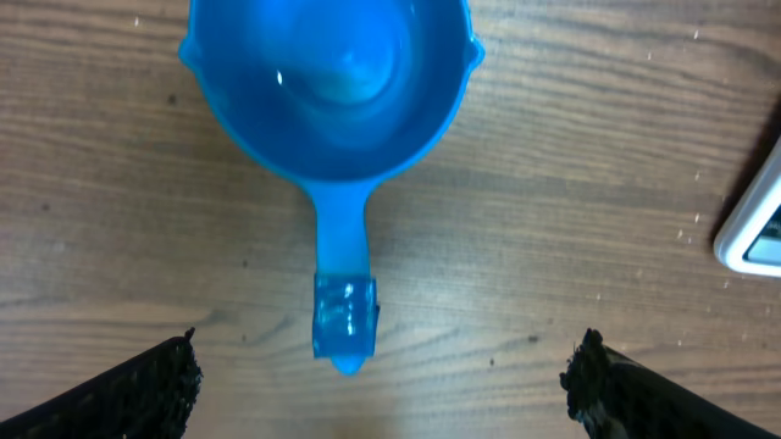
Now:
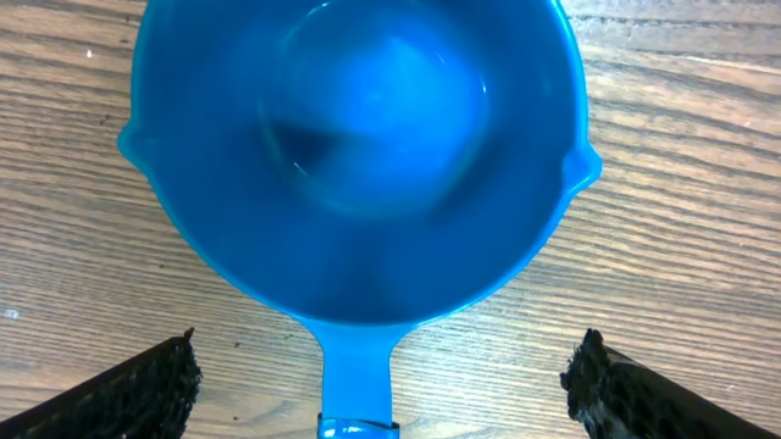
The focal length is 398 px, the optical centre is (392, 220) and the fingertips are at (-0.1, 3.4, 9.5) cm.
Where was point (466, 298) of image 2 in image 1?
[411, 154]
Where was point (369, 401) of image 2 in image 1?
[353, 254]
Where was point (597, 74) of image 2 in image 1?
[498, 21]
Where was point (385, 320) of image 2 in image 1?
[359, 179]
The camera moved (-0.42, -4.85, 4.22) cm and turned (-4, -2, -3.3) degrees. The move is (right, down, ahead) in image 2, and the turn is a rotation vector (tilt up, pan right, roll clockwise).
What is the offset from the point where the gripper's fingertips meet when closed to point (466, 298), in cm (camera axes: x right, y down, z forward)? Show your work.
Same point in image 1: (411, 154)
Lens distortion: small
Corrected for the turn = (411, 154) rotated by (4, 2, 3.3) degrees = (430, 127)
Shift in y = 127 - 298 = -171 px
Pixels from centre = 127 - 220 = -93 px
Depth = (focal length * move down - pixels from centre * move ahead) / shift = (398 * (-4.85) - (-93) * 4.22) / (-171) = (-1930.3 - (-392.46)) / (-171) = -1537.84 / (-171) = 9.0 cm
Right of the camera = (x - centre x) * depth / focal length = (466 - 392) * 9.0 / 398 = 1.7 cm
Down from the camera = (y - centre y) * depth / focal length = (298 - 220) * 9.0 / 398 = 1.8 cm
From the fingertips = (right, down, depth) - fingertips = (1.7, 1.8, 9.0) - (-0.1, 3.4, 9.5) = (1.8, -1.6, -0.5) cm
Between the fingers? maybe
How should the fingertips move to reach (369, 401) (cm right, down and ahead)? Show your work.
Same point in image 1: (353, 254)
Lens distortion: small
Corrected for the turn = (353, 254) rotated by (4, 2, 3.3) degrees = (366, 224)
Shift in y = 224 - 401 = -177 px
Pixels from centre = 224 - 220 = 4 px
Depth = (focal length * move down - pixels from centre * move ahead) / shift = (398 * (-4.85) - 4 * 4.22) / (-177) = (-1930.3 - 16.88) / (-177) = -1947.18 / (-177) = 11.0 cm
Right of the camera = (x - centre x) * depth / focal length = (369 - 392) * 11.0 / 398 = -0.6 cm
Down from the camera = (y - centre y) * depth / focal length = (401 - 220) * 11.0 / 398 = 5.0 cm
From the fingertips = (right, down, depth) - fingertips = (-0.6, 5.0, 11.0) - (-0.1, 3.4, 9.5) = (-0.5, 1.6, 1.5) cm
Between the fingers? no
